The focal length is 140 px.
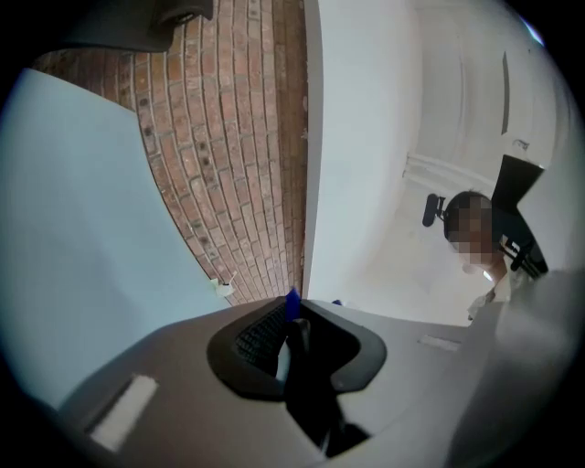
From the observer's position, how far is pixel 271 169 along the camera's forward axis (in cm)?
60.4

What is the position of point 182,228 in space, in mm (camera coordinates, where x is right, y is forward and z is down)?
(-466, 498, -16)

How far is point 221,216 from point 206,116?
0.404m

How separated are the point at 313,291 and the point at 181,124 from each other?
148.1cm

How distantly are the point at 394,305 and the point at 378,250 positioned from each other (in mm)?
891

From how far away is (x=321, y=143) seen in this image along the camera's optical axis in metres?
0.525

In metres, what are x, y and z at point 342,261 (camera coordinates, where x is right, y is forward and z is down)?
(0.496, 1.294, 0.287)

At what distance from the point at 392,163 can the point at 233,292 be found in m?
1.622

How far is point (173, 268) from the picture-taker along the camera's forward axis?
0.346 meters

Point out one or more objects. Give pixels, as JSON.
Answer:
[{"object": "calculator", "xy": [302, 370]}]

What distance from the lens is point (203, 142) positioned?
1.287 feet

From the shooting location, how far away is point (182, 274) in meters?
0.396

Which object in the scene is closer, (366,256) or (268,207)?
(268,207)

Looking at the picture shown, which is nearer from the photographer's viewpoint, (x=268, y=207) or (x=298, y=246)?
(x=268, y=207)

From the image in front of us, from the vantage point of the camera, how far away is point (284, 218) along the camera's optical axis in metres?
0.799

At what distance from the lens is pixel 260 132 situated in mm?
484

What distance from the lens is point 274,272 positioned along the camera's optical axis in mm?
1025

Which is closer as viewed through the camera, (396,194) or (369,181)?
(369,181)
